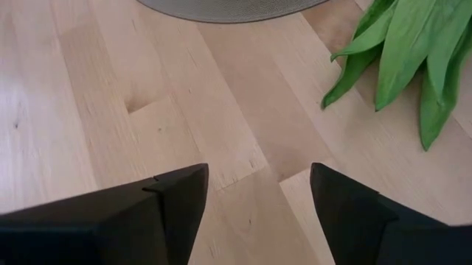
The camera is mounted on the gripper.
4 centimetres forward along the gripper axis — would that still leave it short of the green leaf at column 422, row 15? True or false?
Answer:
true
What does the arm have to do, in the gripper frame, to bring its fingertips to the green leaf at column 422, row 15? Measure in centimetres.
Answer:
right: 11.9 centimetres / up: 7.3 centimetres / forward: 8.8 centimetres
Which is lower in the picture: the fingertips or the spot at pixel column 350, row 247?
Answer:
the spot at pixel column 350, row 247
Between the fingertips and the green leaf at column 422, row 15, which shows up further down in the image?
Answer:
the fingertips
